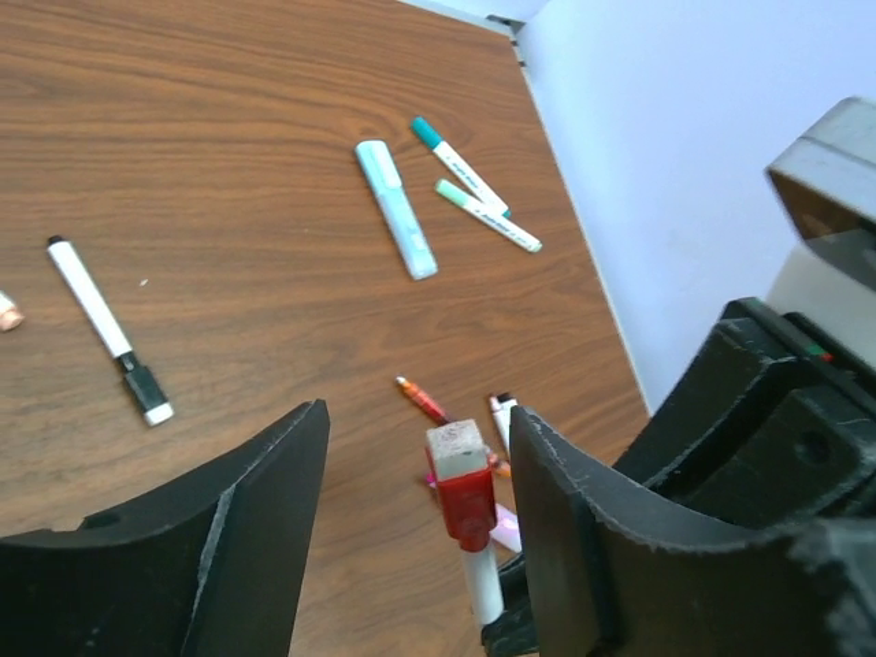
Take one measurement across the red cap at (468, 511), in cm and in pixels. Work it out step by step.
Actual span: about 1.2 cm
Opposite edges: (445, 518), (494, 505)
Span in pixels = sqrt((494 - 445)^2 + (518 - 505)^2) = 51 px
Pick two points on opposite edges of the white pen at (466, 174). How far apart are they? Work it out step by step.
Actual span: about 12.2 cm
Opposite edges: (413, 120), (508, 217)
Span in pixels = sqrt((508 - 413)^2 + (217 - 120)^2) = 136 px
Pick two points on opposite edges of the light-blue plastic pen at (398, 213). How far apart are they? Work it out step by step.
Actual span: about 11.7 cm
Opposite edges: (367, 141), (426, 277)
Span in pixels = sqrt((426 - 367)^2 + (277 - 141)^2) = 148 px
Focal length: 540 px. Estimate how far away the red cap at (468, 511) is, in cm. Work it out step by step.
Distance from the camera = focal length * actual span / span in pixels = 540 * 1.2 / 51 = 12.7 cm
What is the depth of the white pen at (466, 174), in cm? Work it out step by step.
Distance from the camera = focal length * actual span / span in pixels = 540 * 12.2 / 136 = 48.4 cm
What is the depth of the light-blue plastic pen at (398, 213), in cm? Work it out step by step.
Distance from the camera = focal length * actual span / span in pixels = 540 * 11.7 / 148 = 42.7 cm
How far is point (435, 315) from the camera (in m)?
0.428
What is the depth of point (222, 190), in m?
0.348
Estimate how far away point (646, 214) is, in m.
0.602
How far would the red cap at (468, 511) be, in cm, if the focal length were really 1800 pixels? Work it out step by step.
Distance from the camera = focal length * actual span / span in pixels = 1800 * 1.2 / 51 = 42.4 cm
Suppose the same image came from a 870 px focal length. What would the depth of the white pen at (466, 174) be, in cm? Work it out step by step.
Distance from the camera = focal length * actual span / span in pixels = 870 * 12.2 / 136 = 78.0 cm
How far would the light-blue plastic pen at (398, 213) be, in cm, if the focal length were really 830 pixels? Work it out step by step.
Distance from the camera = focal length * actual span / span in pixels = 830 * 11.7 / 148 = 65.6 cm
